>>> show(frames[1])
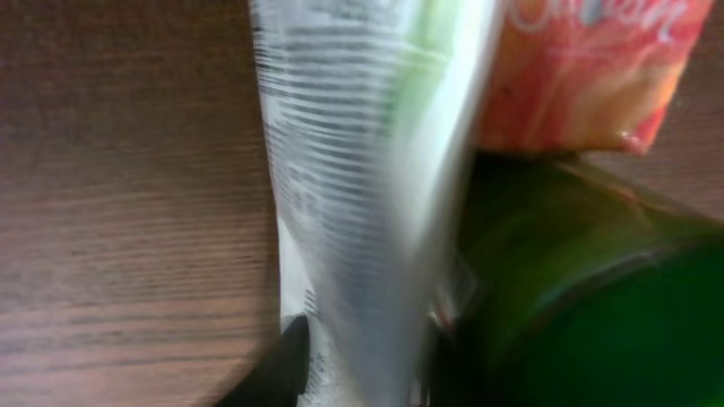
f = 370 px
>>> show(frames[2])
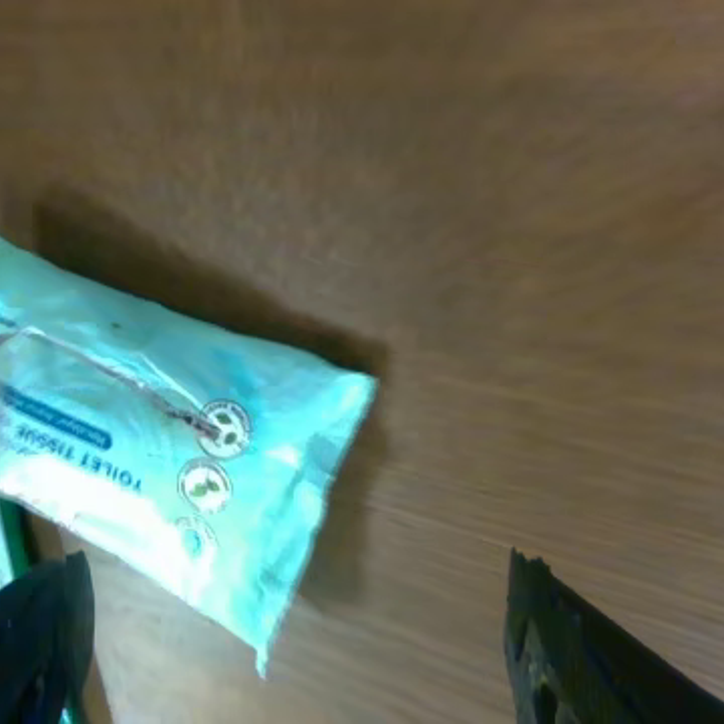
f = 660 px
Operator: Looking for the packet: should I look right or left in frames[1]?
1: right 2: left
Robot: 1
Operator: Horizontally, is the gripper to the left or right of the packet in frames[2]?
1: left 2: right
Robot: 2
